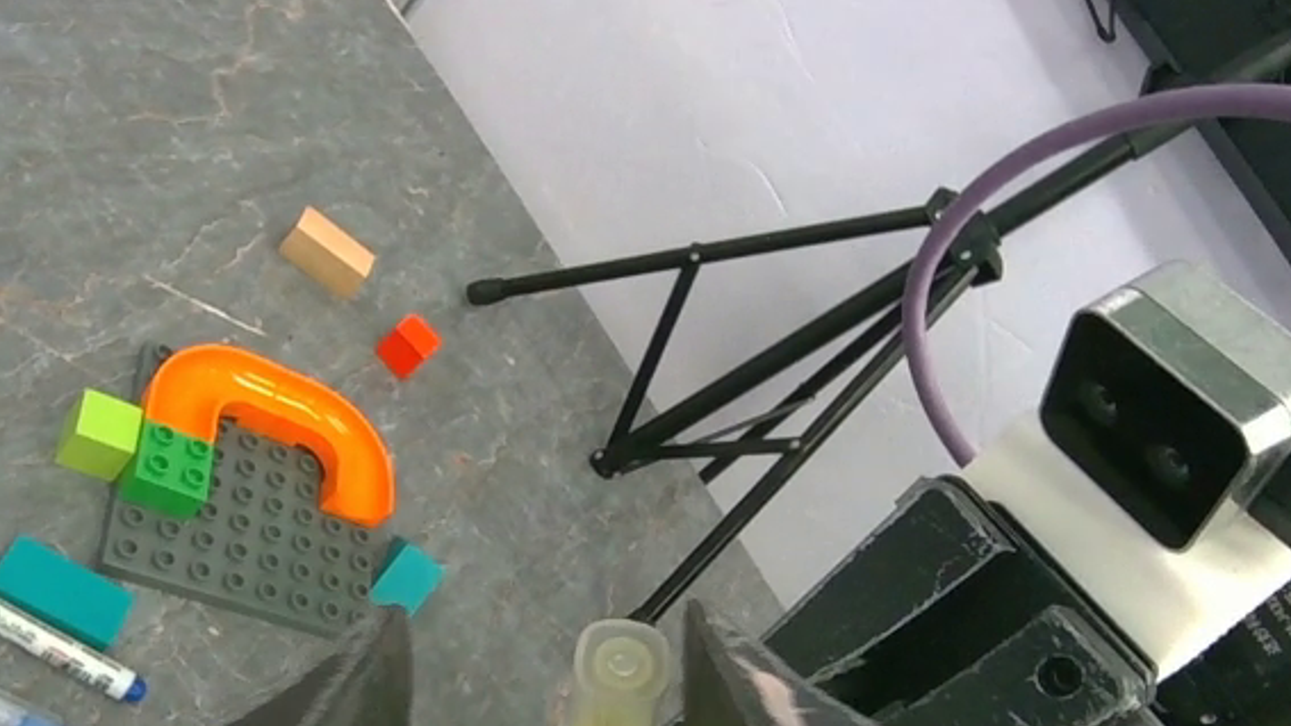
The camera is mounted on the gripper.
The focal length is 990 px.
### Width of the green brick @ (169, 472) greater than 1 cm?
Yes

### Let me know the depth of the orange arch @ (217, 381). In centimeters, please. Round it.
Around 46 cm

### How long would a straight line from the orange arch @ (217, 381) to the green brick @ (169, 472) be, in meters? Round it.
Around 0.06 m

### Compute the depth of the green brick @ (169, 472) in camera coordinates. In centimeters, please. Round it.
Around 41 cm

